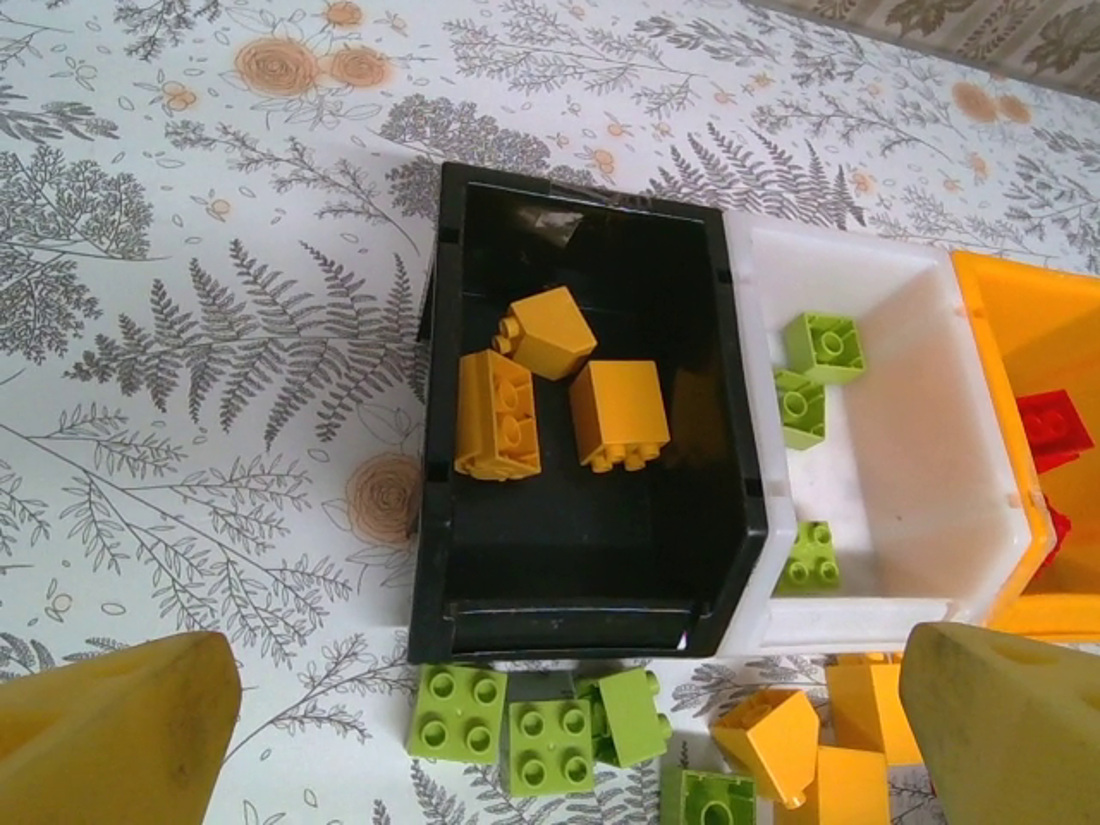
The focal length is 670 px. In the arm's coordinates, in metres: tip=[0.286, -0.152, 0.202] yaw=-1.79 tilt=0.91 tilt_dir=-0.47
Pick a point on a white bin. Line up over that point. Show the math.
White bin: pixel (894, 447)
Going straight down, the gripper lands at: (427, 691)
Offset right in the image ≈ 0.218 m
Offset up in the image ≈ 0.110 m
Image right, in the arm's axes = (cos(yaw), sin(yaw)) = (cos(-1.79), sin(-1.79)) = (-0.217, -0.976)
Image up, in the arm's axes = (-sin(yaw), cos(yaw)) = (0.976, -0.217)
Move = offset right · image right + offset up · image up = 0.218 · (-0.217, -0.976) + 0.110 · (0.976, -0.217) = (0.060, -0.237) m
Goal = tip + move = (0.286, -0.152) + (0.060, -0.237) = (0.346, -0.389) m
Distance to move = √(0.060² + (-0.237)²) = 0.244 m
Lined up already (within 0.02 m)? 0.244 ≥ 0.02, so no
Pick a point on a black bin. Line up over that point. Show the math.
Black bin: pixel (433, 430)
Going straight down, the gripper lands at: (427, 691)
Offset right in the image ≈ -0.011 m
Offset up in the image ≈ 0.076 m
Image right, in the arm's axes = (cos(yaw), sin(yaw)) = (cos(-1.79), sin(-1.79)) = (-0.217, -0.976)
Image up, in the arm's axes = (-sin(yaw), cos(yaw)) = (0.976, -0.217)
Move = offset right · image right + offset up · image up = -0.011 · (-0.217, -0.976) + 0.076 · (0.976, -0.217) = (0.077, -0.006) m
Goal = tip + move = (0.286, -0.152) + (0.077, -0.006) = (0.363, -0.158) m
Distance to move = √(0.077² + (-0.006)²) = 0.077 m
Lined up already (within 0.02 m)? 0.077 ≥ 0.02, so no
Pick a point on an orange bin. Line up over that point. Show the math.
Orange bin: pixel (1006, 327)
Going straight down, the gripper lands at: (427, 691)
Offset right in the image ≈ 0.302 m
Offset up in the image ≈ 0.185 m
Image right, in the arm's axes = (cos(yaw), sin(yaw)) = (cos(-1.79), sin(-1.79)) = (-0.217, -0.976)
Image up, in the arm's axes = (-sin(yaw), cos(yaw)) = (0.976, -0.217)
Move = offset right · image right + offset up · image up = 0.302 · (-0.217, -0.976) + 0.185 · (0.976, -0.217) = (0.115, -0.335) m
Goal = tip + move = (0.286, -0.152) + (0.115, -0.335) = (0.401, -0.487) m
Distance to move = √(0.115² + (-0.335)²) = 0.354 m
Lined up already (within 0.02 m)? 0.354 ≥ 0.02, so no
